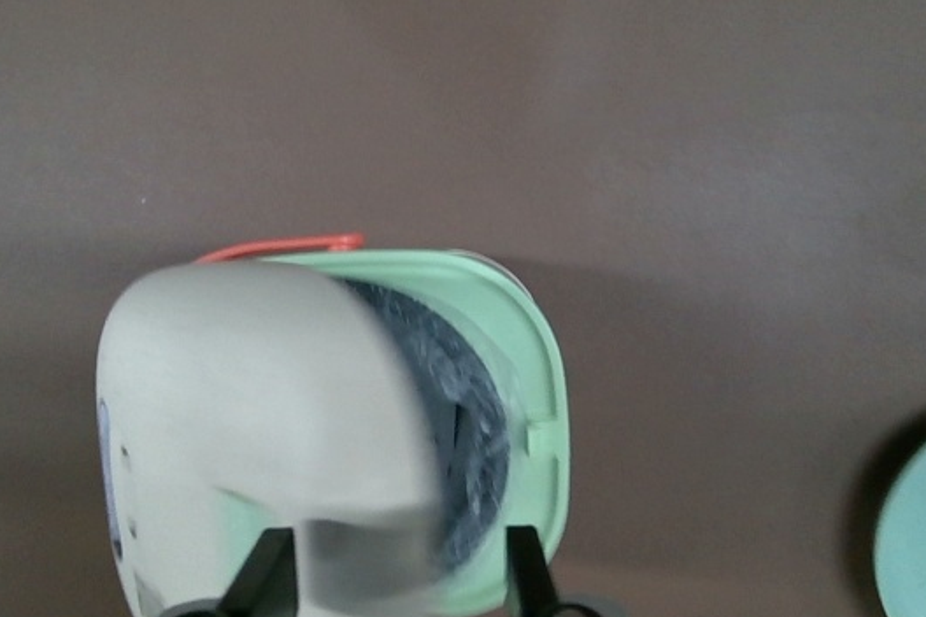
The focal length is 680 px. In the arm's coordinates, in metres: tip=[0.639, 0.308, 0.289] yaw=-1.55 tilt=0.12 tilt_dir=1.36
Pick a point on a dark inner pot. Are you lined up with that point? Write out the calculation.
Dark inner pot: pixel (467, 432)
Going straight down, the gripper lands at: (414, 518)
Offset right in the image ≈ 0.004 m
Offset up in the image ≈ -0.006 m, after correcting for the viewing angle (in raw pixels, the point is above the landing spot)
Image right, in the arm's axes = (cos(yaw), sin(yaw)) = (cos(-1.55), sin(-1.55)) = (0.021, -1.000)
Image up, in the arm's axes = (-sin(yaw), cos(yaw)) = (1.000, 0.021)
Move = offset right × image right + offset up × image up = 0.004 × (0.021, -1.000) + (-0.006) × (1.000, 0.021) = (-0.006, -0.004) m
Goal = tip + move = (0.639, 0.308) + (-0.006, -0.004) = (0.633, 0.304) m
Length of the move = √((-0.006)² + (-0.004)²) = 0.007 m
Lined up (within 0.02 m)? 0.007 < 0.02, so yes
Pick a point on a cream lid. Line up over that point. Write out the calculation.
Cream lid: pixel (249, 395)
Going straight down, the gripper lands at: (414, 518)
Offset right in the image ≈ -0.039 m
Offset up in the image ≈ 0.032 m
Image right, in the arm's axes = (cos(yaw), sin(yaw)) = (cos(-1.55), sin(-1.55)) = (0.021, -1.000)
Image up, in the arm's axes = (-sin(yaw), cos(yaw)) = (1.000, 0.021)
Move = offset right × image right + offset up × image up = -0.039 × (0.021, -1.000) + 0.032 × (1.000, 0.021) = (0.031, 0.040) m
Goal = tip + move = (0.639, 0.308) + (0.031, 0.040) = (0.670, 0.348) m
Length of the move = √(0.031² + 0.040²) = 0.051 m
Lined up to begin with (within 0.02 m)? 0.051 ≥ 0.02, so no
